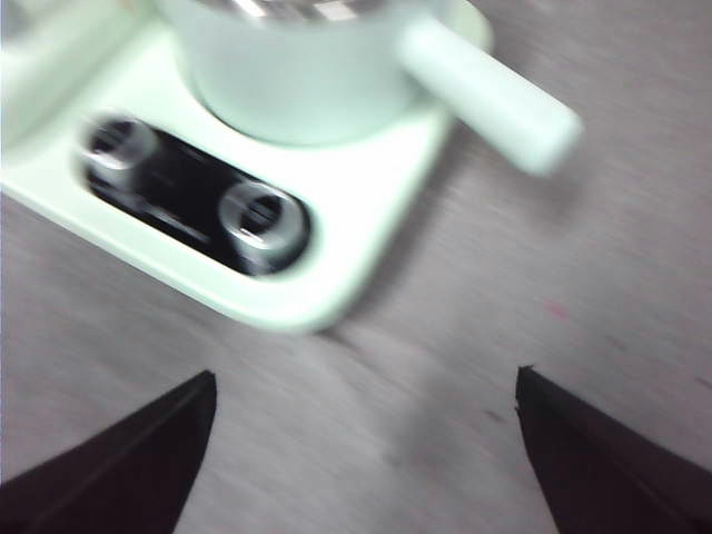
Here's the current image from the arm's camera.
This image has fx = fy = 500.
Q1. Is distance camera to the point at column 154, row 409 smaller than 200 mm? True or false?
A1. True

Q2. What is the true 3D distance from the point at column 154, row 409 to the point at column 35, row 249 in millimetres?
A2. Approximately 263 mm

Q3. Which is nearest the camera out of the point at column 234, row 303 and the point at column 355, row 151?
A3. The point at column 234, row 303

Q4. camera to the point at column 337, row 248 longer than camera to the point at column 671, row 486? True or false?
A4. True

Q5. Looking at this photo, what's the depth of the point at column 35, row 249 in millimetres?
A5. Approximately 306 mm

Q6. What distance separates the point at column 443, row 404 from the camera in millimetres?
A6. Approximately 276 mm

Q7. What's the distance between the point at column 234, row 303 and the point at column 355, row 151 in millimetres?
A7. Approximately 107 mm

